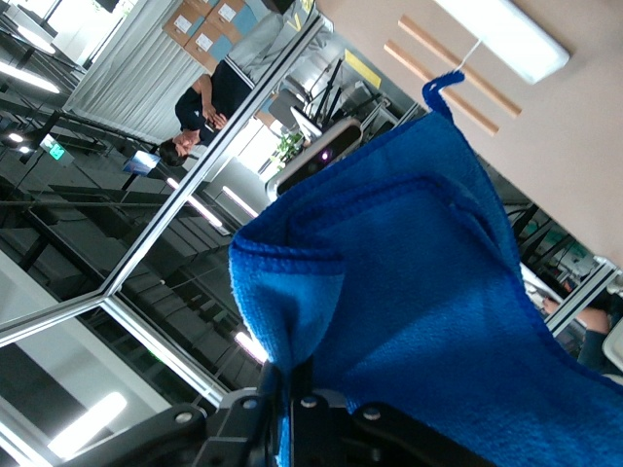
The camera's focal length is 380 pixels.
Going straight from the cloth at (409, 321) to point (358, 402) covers 3.7 cm.
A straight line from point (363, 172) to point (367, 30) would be 82.0 cm long.
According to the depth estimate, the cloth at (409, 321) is 15.3 cm from the camera.
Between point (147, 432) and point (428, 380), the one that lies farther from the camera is point (428, 380).
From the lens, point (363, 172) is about 16.8 cm away.
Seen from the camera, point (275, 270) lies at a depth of 13.4 cm.
